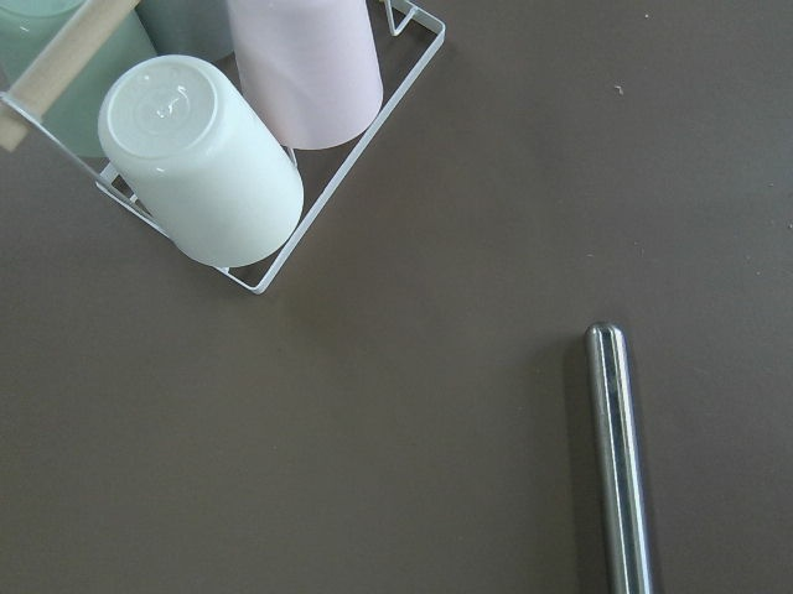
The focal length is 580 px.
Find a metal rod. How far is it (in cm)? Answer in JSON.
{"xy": [607, 349], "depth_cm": 35.5}
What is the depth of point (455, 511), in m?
0.353
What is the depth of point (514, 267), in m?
0.381
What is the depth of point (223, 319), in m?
0.374
